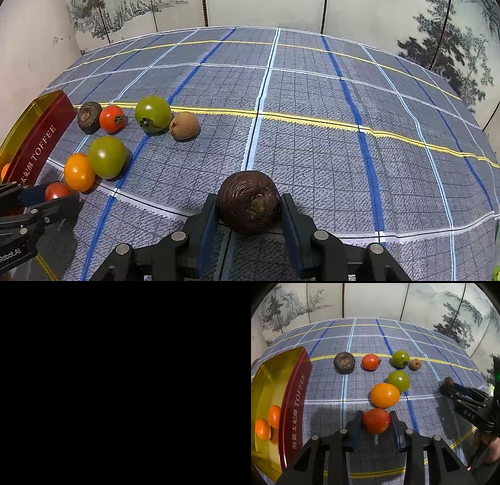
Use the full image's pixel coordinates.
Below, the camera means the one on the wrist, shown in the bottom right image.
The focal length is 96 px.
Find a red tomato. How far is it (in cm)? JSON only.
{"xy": [376, 421], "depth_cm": 9.9}
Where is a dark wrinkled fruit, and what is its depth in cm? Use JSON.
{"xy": [344, 362], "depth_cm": 15.6}
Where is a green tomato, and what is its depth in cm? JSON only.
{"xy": [398, 381], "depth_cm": 13.5}
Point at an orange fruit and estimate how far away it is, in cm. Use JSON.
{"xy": [385, 395], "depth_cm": 11.9}
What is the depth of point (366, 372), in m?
0.177
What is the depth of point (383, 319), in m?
0.397
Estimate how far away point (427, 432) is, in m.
0.122
